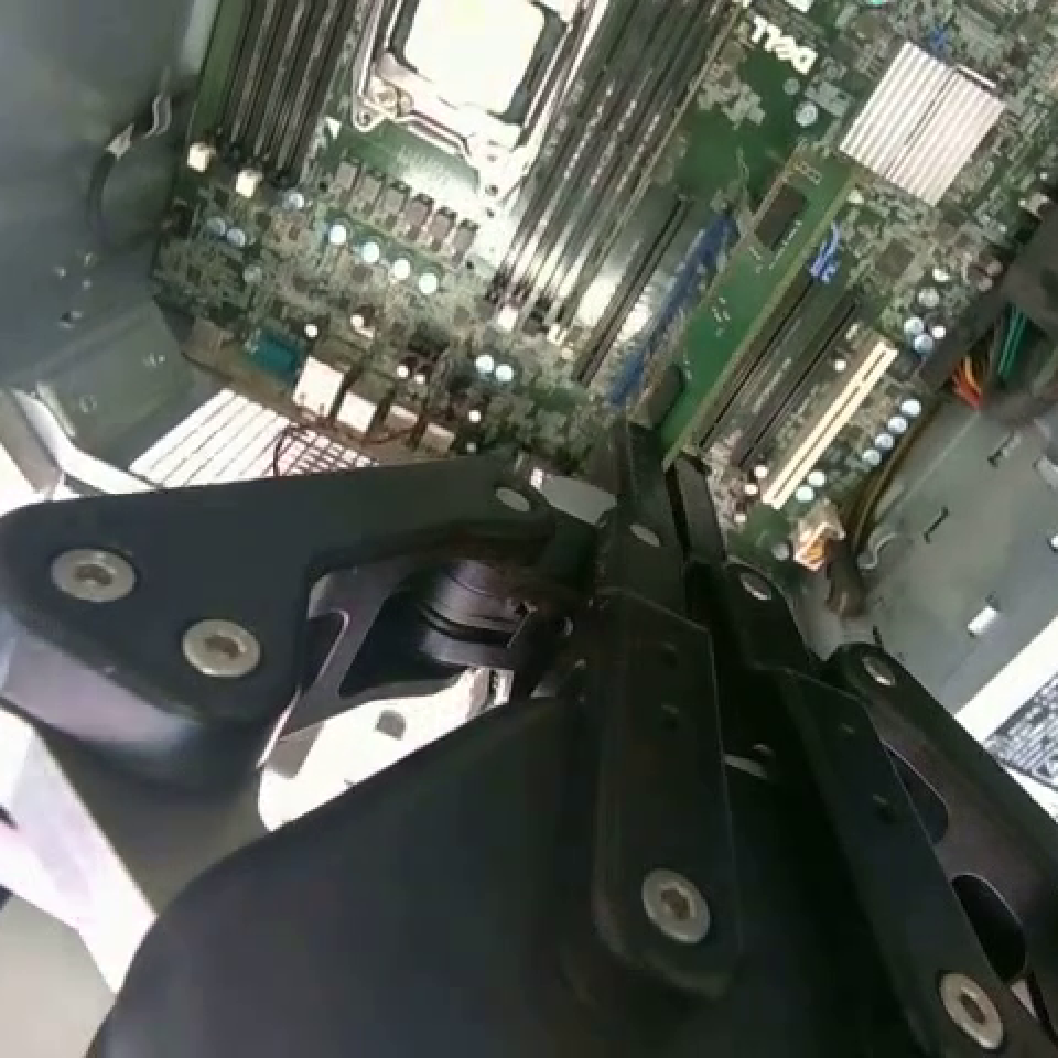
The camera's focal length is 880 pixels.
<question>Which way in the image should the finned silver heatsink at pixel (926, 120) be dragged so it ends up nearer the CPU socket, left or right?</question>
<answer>Left</answer>
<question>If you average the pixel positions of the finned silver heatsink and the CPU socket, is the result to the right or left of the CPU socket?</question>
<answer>Right</answer>
